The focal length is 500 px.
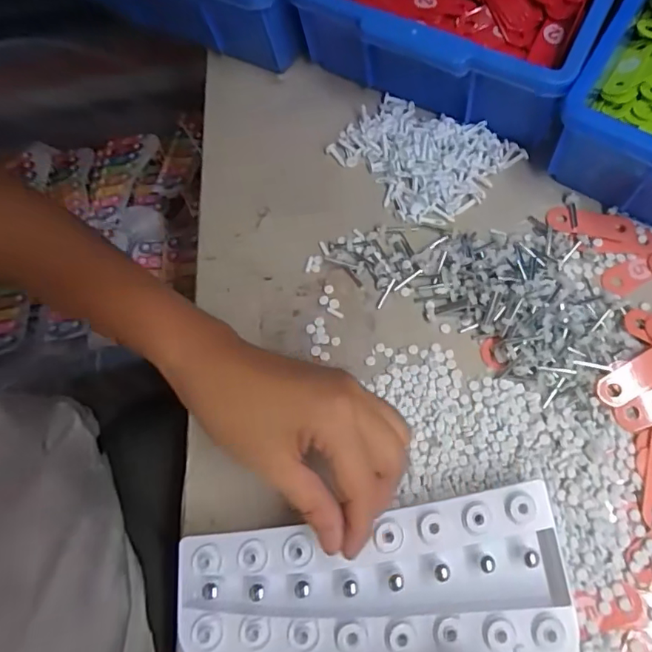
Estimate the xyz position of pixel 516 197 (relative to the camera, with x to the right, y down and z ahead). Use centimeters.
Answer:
(16.4, -11.2, 39.8)

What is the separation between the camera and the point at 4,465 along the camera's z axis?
0.34 m

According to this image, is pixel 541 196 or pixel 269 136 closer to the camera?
pixel 541 196

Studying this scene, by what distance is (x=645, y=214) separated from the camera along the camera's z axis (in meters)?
0.36

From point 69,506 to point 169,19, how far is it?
404 millimetres

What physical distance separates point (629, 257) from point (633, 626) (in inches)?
9.87

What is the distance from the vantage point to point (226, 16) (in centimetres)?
40.9

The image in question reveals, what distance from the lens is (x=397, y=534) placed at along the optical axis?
0.31 meters

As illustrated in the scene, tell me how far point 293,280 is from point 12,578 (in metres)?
0.24

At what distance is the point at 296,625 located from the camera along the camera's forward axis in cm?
31.6

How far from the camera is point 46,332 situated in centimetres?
92.8

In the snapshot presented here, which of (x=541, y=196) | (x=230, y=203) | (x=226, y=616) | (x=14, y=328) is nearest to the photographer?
(x=226, y=616)

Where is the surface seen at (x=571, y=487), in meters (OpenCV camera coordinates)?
(0.167, 0.105, 0.328)

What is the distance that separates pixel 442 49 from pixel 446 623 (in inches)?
14.75

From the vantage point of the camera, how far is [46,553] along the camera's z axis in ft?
1.18

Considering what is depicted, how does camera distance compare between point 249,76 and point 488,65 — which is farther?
point 249,76

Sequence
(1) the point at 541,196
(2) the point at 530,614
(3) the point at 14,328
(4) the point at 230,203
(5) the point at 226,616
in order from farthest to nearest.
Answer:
(3) the point at 14,328, (4) the point at 230,203, (1) the point at 541,196, (5) the point at 226,616, (2) the point at 530,614

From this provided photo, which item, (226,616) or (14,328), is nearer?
(226,616)

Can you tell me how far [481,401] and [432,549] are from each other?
104 millimetres

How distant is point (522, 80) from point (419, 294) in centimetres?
17.7

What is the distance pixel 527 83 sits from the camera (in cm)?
32.8

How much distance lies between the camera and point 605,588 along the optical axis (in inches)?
12.26

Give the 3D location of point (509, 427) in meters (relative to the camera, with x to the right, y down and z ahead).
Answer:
(0.133, 0.069, 0.350)
